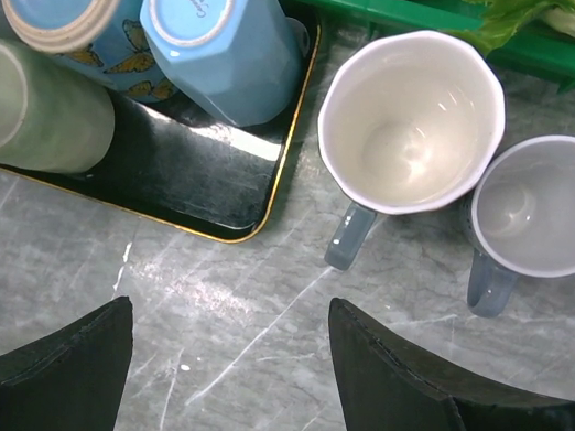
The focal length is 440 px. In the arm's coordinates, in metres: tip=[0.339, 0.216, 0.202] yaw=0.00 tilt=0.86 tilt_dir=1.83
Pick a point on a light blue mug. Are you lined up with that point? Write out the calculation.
Light blue mug: at (226, 46)
Where the gripper would land if it went straight down: (312, 266)
Offset right in the picture ~ -0.027 m
Offset up in the picture ~ 0.121 m
Picture right, in the arm's axes = (cos(yaw), sin(yaw)) = (cos(0.00), sin(0.00)) = (1.000, 0.000)
Picture up, in the arm's axes = (-sin(yaw), cos(yaw)) = (0.000, 1.000)
Move = offset right * picture right + offset up * picture up = -0.027 * (1.000, 0.000) + 0.121 * (0.000, 1.000) = (-0.027, 0.121) m
Target = tip + move = (0.339, 0.216) + (-0.027, 0.121) = (0.312, 0.337) m
Length of the move = sqrt((-0.027)**2 + 0.121**2) = 0.124 m
Lined up (within 0.02 m)? 0.124 >= 0.02, so no
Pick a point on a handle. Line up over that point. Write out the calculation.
Handle: at (348, 239)
Where the gripper would land if it went straight down: (312, 266)
Offset right in the picture ~ 0.034 m
Offset up in the picture ~ 0.022 m
Picture right, in the arm's axes = (cos(yaw), sin(yaw)) = (cos(0.00), sin(0.00)) = (1.000, 0.000)
Picture up, in the arm's axes = (-sin(yaw), cos(yaw)) = (0.000, 1.000)
Move = offset right * picture right + offset up * picture up = 0.034 * (1.000, 0.000) + 0.022 * (0.000, 1.000) = (0.034, 0.022) m
Target = tip + move = (0.339, 0.216) + (0.034, 0.022) = (0.373, 0.238) m
Length of the move = sqrt(0.034**2 + 0.022**2) = 0.040 m
Lined up before moving (within 0.02 m)? 0.040 >= 0.02, so no
